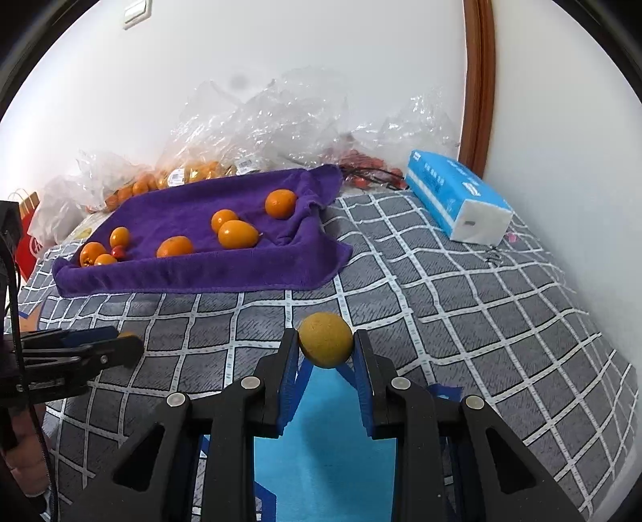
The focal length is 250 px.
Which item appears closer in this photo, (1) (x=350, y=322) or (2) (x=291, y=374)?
(2) (x=291, y=374)

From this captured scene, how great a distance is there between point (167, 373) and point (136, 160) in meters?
0.588

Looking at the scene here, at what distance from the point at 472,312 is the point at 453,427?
14.0 centimetres

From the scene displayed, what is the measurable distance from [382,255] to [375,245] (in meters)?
0.019

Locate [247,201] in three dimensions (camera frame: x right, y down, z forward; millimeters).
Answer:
(-110, -102, 328)

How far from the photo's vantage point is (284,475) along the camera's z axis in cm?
9.7

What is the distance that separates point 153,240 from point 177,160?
243mm

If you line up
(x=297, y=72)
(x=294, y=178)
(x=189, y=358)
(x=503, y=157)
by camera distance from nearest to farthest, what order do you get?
(x=189, y=358) < (x=297, y=72) < (x=294, y=178) < (x=503, y=157)

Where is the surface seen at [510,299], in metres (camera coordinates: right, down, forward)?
(0.171, 0.024, 0.181)

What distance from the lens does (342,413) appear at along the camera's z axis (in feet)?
0.413

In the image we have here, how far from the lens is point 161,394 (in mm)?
125

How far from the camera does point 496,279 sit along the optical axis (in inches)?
7.91

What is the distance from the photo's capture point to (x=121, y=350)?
0.401 feet

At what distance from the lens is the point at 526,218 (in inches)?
13.94

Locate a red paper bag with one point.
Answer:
(27, 239)

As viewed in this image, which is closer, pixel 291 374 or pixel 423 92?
pixel 291 374

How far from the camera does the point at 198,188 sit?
0.338 m

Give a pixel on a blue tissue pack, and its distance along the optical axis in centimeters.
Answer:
(456, 200), 22.7 centimeters

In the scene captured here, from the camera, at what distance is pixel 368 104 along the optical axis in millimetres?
429
